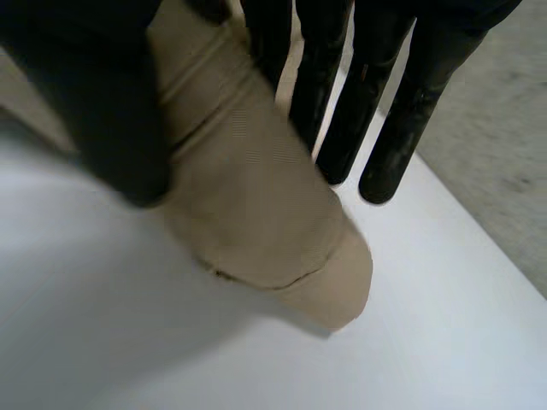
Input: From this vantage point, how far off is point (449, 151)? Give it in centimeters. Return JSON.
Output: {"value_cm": 48.5}
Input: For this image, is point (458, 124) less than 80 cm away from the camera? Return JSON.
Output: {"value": true}
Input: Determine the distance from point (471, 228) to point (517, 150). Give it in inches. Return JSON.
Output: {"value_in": 4.7}
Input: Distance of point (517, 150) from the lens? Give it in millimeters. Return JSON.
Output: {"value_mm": 433}
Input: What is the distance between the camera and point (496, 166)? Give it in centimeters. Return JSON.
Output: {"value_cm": 44.9}
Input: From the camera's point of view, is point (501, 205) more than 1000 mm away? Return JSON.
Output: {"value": false}
